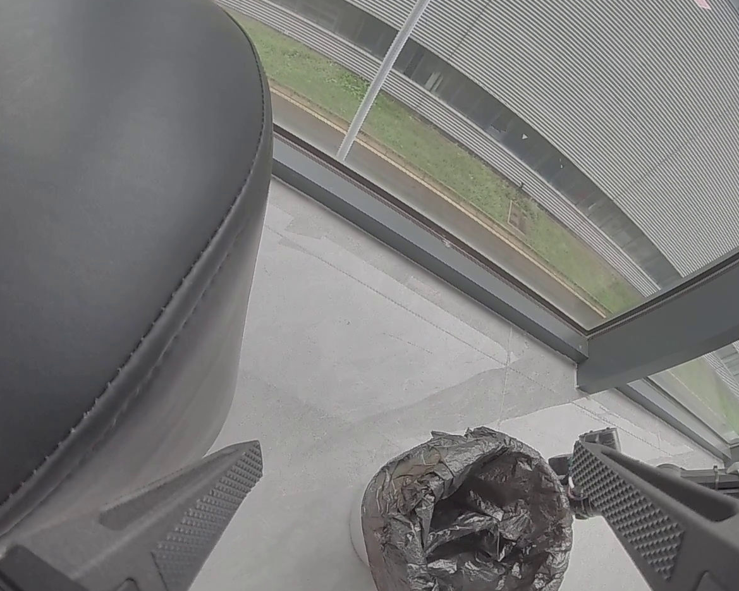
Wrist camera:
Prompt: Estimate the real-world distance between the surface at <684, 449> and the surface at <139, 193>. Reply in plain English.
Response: roughly 167.0 cm

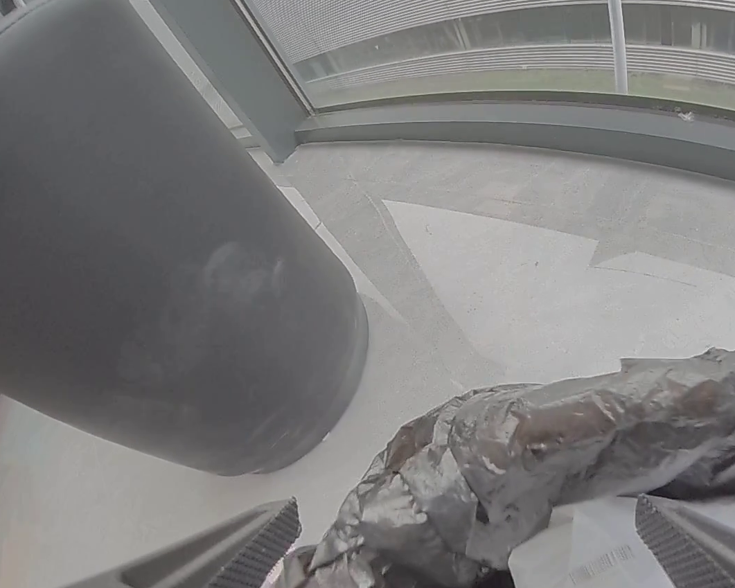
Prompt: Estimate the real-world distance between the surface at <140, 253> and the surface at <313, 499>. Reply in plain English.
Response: roughly 29.5 cm

